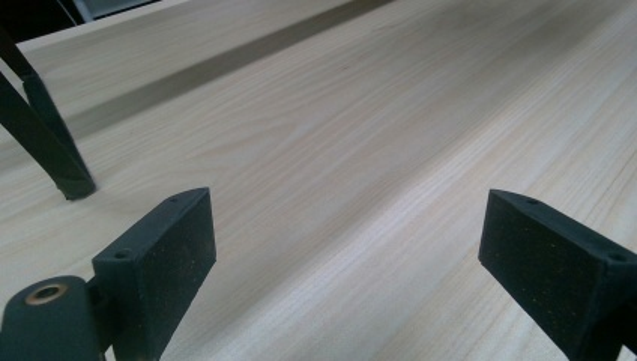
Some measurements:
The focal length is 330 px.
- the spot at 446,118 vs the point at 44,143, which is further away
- Of the spot at 446,118 and the point at 44,143, the one with the larger depth is the spot at 446,118.
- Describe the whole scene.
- The camera looks down at a slant on a light, wood-grain surface that fills most of the view. Two dark gripper fingers stick in from the lower left and lower right with nothing between them. A dark, thin angled piece stands at the left, and a darker area shows past the edge of the surface in the top left corner.
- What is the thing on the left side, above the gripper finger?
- It looks like a dark, narrow, angled piece, perhaps a leg or stand, resting on the surface.
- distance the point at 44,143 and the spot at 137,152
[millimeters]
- The vector from the point at 44,143 to the spot at 137,152 has a length of 50 millimeters.
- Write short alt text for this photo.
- Two dark gripper fingers held open over a pale wood-grain surface.
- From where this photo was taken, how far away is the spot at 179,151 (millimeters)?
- The camera sees the spot at 179,151 at a depth of 181 millimeters.
